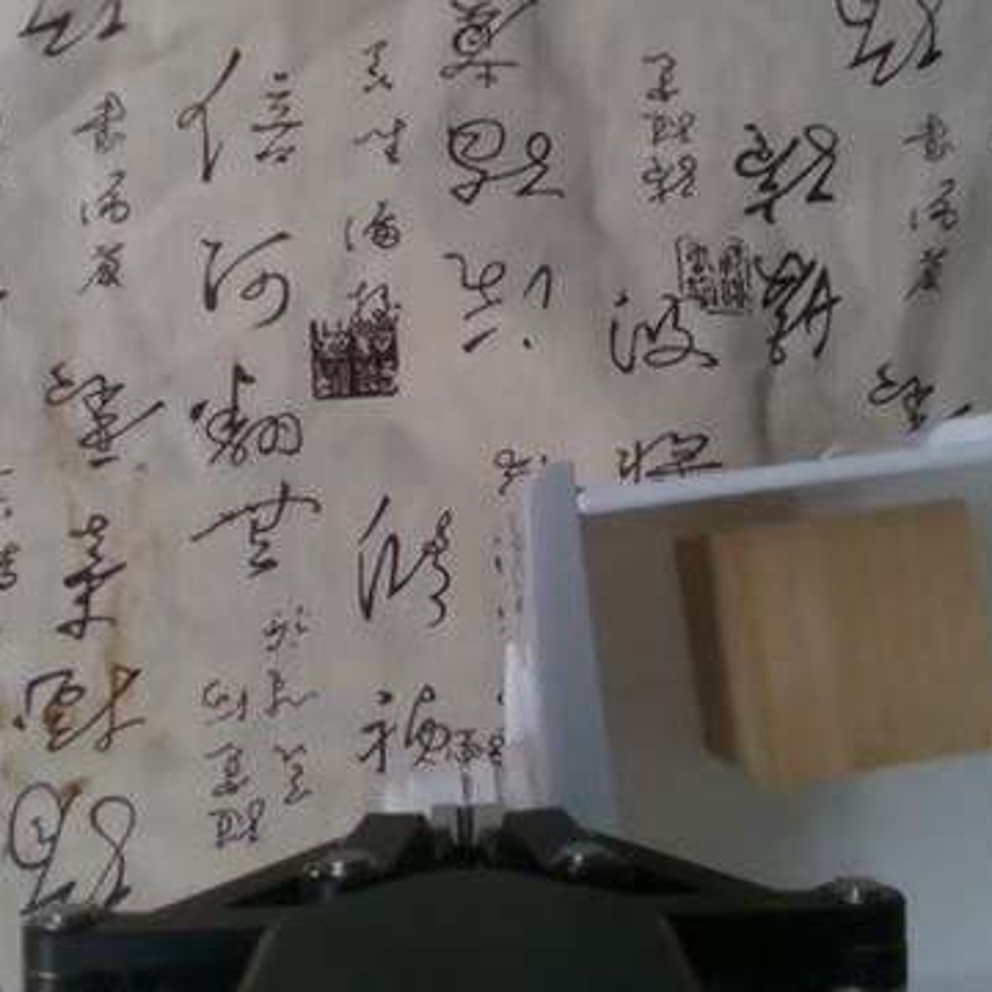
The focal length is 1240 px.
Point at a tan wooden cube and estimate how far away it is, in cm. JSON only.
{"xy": [830, 602], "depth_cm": 29.7}
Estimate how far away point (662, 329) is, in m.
0.45
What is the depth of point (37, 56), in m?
0.44
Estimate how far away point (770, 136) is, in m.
0.47
